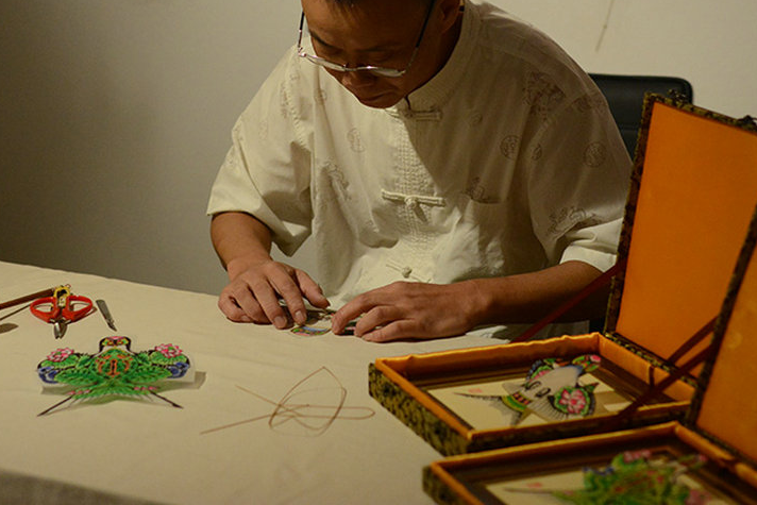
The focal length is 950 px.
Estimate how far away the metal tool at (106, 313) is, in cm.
144.7
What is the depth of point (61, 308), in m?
1.440
